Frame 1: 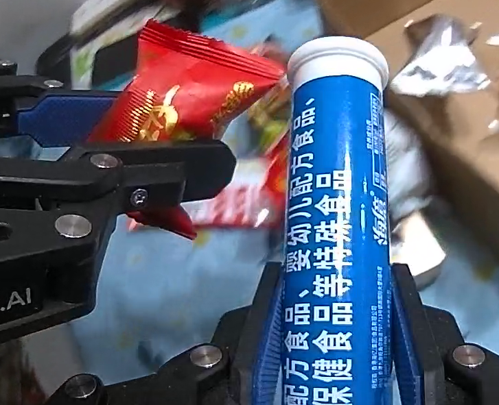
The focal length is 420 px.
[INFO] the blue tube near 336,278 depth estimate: 9.7 centimetres
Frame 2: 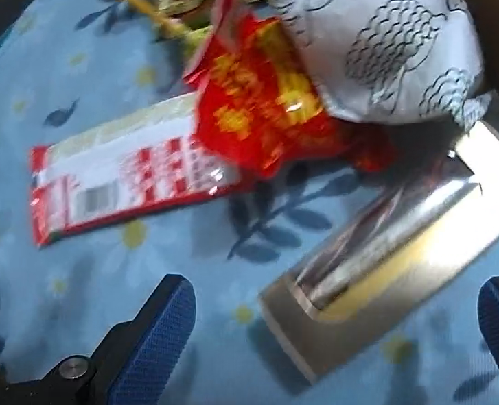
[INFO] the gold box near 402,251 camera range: 13.1 centimetres
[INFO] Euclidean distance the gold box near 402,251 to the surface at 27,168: 22.5 centimetres
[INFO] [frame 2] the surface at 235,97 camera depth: 14.7 centimetres
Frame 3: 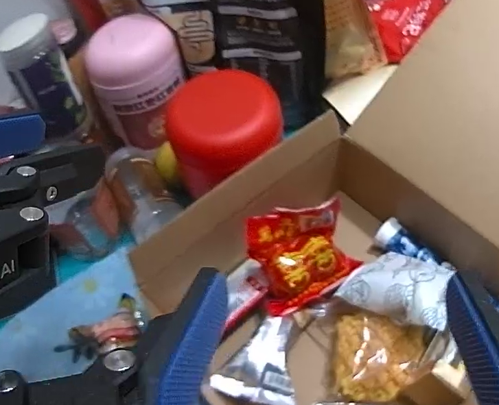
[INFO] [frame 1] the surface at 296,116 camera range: 12.1 centimetres
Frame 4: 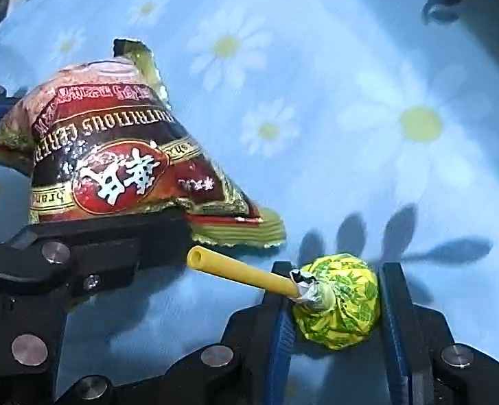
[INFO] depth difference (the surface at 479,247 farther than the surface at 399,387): 4.5 centimetres
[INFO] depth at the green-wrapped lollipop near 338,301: 10.7 centimetres
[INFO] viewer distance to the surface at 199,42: 18.1 centimetres
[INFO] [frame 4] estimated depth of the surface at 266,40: 16.9 centimetres
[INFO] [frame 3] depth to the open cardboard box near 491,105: 32.1 centimetres
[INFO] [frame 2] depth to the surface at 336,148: 16.6 centimetres
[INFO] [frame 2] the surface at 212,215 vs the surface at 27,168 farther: the surface at 27,168
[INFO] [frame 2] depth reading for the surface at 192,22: 18.2 centimetres
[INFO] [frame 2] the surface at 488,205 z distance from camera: 12.1 centimetres
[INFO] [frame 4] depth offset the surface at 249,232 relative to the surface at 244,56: -3.8 centimetres
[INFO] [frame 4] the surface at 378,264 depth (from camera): 13.2 centimetres
